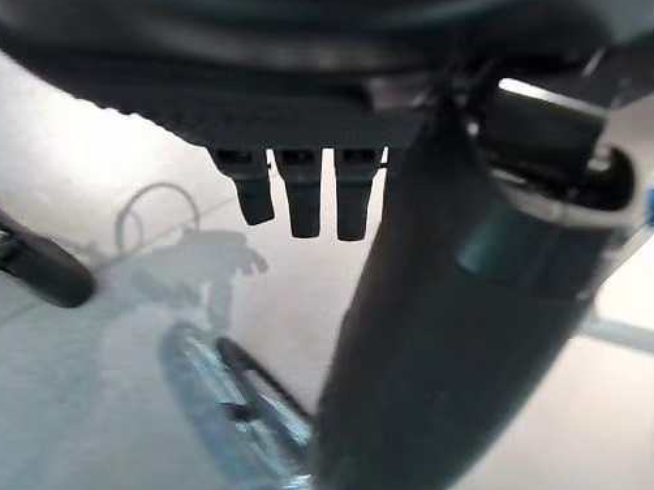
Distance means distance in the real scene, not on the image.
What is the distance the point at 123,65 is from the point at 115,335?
1.877ft

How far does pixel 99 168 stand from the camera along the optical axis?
20.62 inches

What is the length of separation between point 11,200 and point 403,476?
0.59m

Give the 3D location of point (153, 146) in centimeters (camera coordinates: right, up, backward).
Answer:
(-22.9, 12.9, -54.4)

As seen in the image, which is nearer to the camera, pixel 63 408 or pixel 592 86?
pixel 592 86

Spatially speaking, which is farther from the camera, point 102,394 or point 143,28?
point 102,394

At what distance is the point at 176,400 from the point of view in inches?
22.48

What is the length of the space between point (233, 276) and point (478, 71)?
568mm

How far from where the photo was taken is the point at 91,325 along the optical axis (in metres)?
0.53

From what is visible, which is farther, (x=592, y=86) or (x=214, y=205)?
(x=214, y=205)

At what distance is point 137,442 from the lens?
555 millimetres

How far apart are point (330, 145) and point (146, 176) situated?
0.53 m

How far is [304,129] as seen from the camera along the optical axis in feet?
0.22

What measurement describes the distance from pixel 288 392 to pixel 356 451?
61.4 centimetres

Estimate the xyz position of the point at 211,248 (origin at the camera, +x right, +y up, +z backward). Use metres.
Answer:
(-0.165, -0.005, -0.575)

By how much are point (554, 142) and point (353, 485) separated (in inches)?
2.51

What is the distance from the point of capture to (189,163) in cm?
55.9

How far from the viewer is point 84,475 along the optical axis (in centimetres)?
53.2

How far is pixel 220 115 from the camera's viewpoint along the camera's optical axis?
0.211 feet

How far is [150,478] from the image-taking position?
564 mm

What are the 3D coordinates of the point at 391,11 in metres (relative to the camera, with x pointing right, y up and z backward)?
(0.007, 0.024, -0.042)
